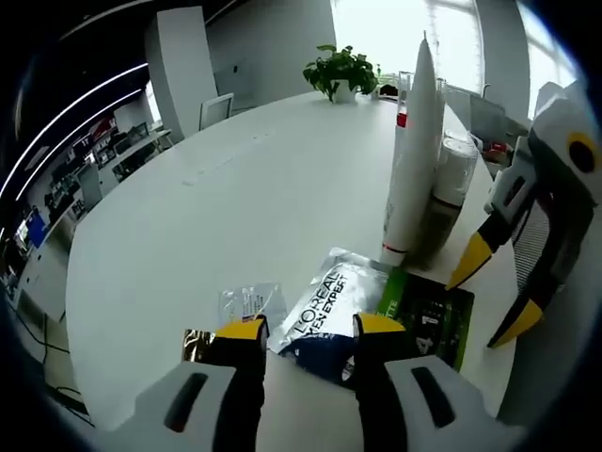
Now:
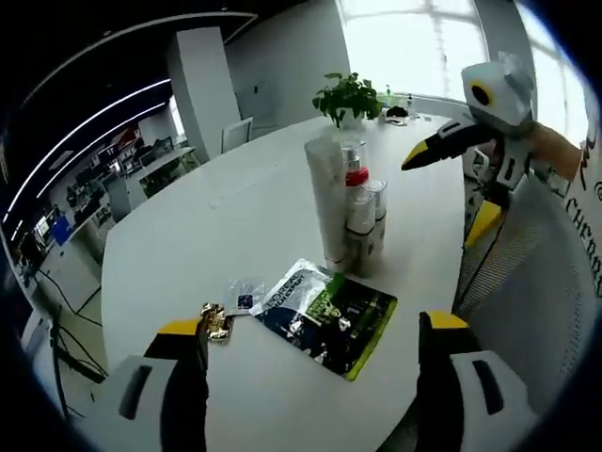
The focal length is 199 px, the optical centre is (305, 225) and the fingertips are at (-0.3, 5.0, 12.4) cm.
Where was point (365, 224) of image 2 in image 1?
[459, 192]
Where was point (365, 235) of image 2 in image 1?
[458, 208]
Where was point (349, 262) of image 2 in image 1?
[413, 249]
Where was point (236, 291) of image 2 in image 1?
[237, 309]
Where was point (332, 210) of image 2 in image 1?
[422, 168]
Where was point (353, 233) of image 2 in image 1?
[442, 204]
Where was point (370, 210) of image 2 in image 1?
[466, 172]
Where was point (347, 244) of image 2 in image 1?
[426, 221]
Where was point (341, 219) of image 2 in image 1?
[428, 185]
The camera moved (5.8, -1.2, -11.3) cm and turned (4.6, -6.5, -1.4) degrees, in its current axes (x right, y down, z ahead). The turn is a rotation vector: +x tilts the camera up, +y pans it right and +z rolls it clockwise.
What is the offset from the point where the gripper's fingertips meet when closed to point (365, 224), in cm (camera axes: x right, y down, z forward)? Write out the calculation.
Match in image 1: (459, 192)
Lens distortion: too large to triangulate
Depth by eye ≈ 20.7 cm
Right of the camera ≈ 6.4 cm
Down from the camera ≈ -0.1 cm
Offset = (right, down, depth) - fingertips = (6.4, -0.1, 20.7) - (-0.3, 5.0, 12.4) = (6.7, -5.1, 8.3) cm
Between the fingers? no
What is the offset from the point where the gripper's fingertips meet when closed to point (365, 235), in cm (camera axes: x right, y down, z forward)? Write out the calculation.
Match in image 1: (458, 208)
Lens distortion: too large to triangulate
Depth by eye ≈ 21.3 cm
Right of the camera ≈ 6.6 cm
Down from the camera ≈ 1.2 cm
Offset = (right, down, depth) - fingertips = (6.6, 1.2, 21.3) - (-0.3, 5.0, 12.4) = (6.9, -3.8, 8.9) cm
Between the fingers? no
